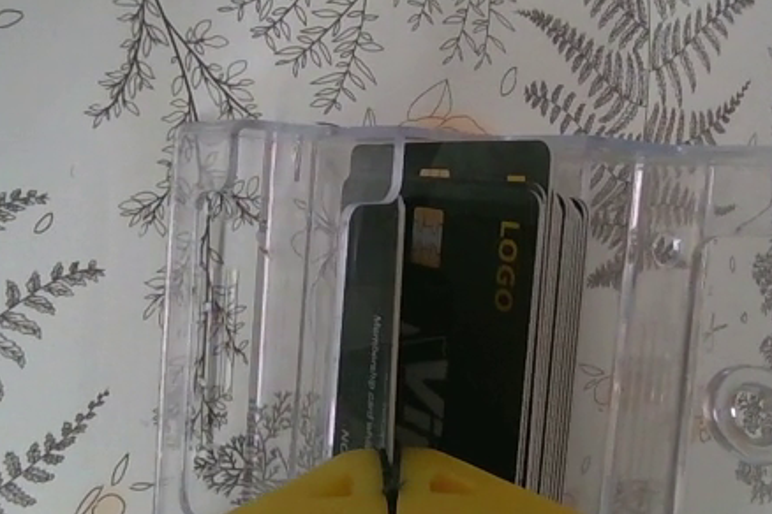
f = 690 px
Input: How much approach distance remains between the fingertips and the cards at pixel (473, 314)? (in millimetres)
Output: Approx. 31 millimetres
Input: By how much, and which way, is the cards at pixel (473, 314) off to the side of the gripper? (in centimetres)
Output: Right by 1.5 centimetres
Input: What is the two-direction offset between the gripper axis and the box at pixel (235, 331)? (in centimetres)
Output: Left by 3.6 centimetres and down by 2.3 centimetres
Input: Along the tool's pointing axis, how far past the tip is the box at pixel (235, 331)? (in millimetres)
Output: Approx. 71 millimetres
